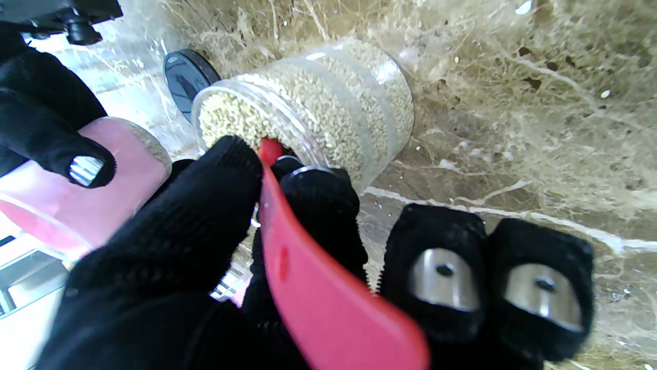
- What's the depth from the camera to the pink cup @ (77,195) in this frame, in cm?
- about 15.9 centimeters
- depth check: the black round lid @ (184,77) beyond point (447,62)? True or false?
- true
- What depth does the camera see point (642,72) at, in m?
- about 0.102 meters
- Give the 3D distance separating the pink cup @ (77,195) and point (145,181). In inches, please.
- about 1.6 inches
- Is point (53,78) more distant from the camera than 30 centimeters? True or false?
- false
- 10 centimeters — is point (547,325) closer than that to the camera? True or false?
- true
